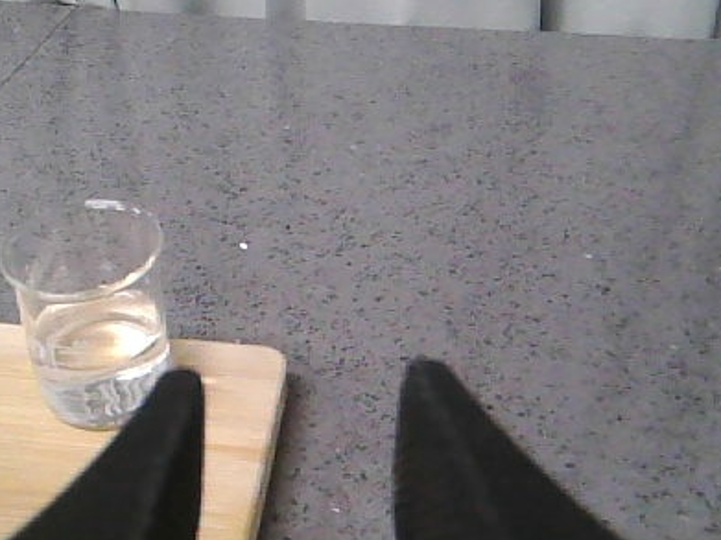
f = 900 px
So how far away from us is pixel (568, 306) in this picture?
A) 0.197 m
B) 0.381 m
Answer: B)
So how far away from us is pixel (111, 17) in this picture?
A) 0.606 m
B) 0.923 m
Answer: A)
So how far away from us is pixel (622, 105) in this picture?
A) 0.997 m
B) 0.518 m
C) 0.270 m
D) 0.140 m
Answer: B)
